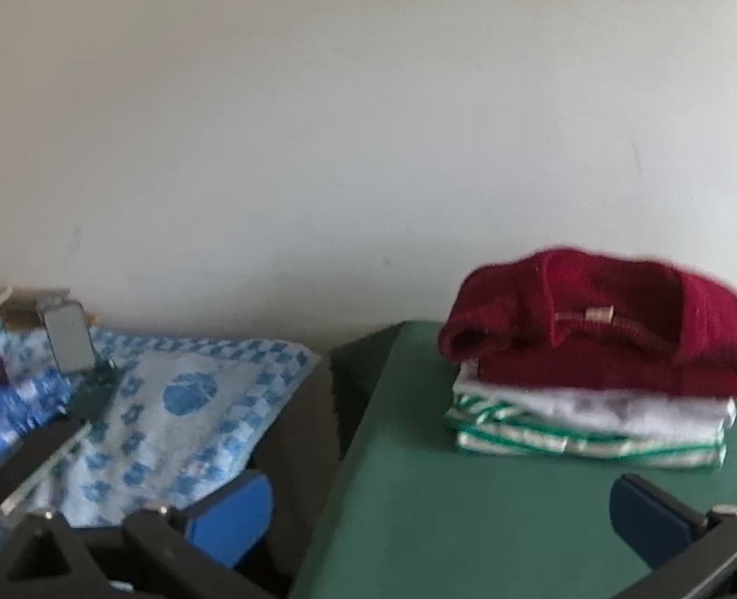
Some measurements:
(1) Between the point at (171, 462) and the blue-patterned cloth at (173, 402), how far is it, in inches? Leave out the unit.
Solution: 3.8
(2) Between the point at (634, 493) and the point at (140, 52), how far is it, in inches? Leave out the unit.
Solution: 28.2
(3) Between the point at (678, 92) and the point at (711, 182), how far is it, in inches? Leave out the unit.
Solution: 4.7
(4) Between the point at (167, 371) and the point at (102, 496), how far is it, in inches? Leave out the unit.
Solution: 7.9
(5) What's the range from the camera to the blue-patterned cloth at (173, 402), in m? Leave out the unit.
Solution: 0.576
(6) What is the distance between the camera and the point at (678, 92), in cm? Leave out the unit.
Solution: 50.2
